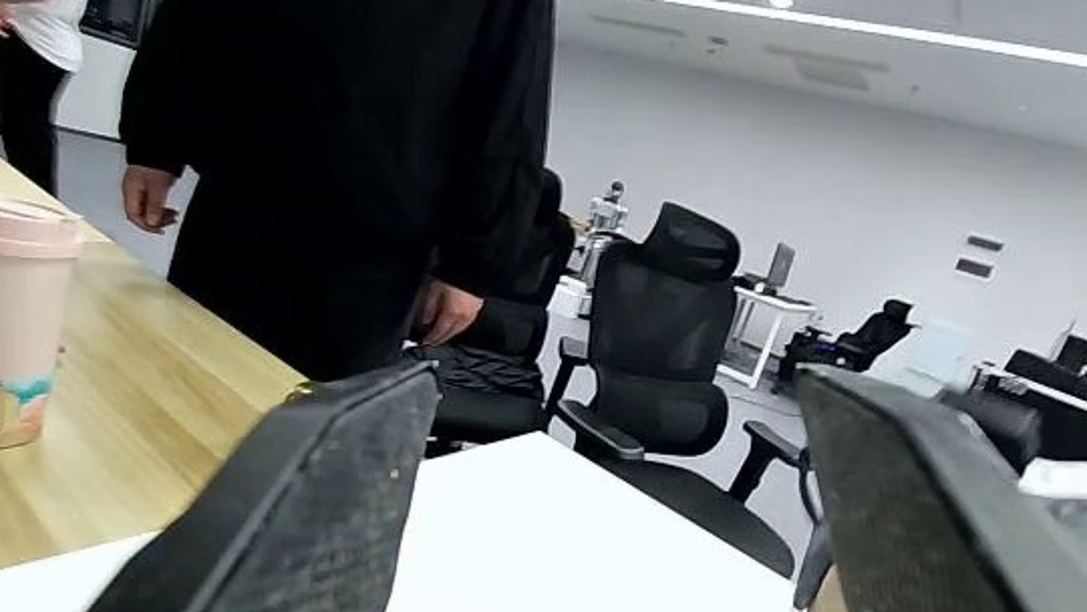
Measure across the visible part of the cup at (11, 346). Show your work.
Real size ≈ 18.5 cm
Endpoints: (11, 198), (11, 445)
Size in the image = 445 - 198 = 247 px
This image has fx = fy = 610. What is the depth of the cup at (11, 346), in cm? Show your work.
Distance = focal length · real size / size in the image = 610 · 18.5 / 247 = 45.7 cm
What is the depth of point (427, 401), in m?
0.09
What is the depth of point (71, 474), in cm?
45.7
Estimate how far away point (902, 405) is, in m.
0.07
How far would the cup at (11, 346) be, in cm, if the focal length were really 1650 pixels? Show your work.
Distance = focal length · real size / size in the image = 1650 · 18.5 / 247 = 123.6 cm
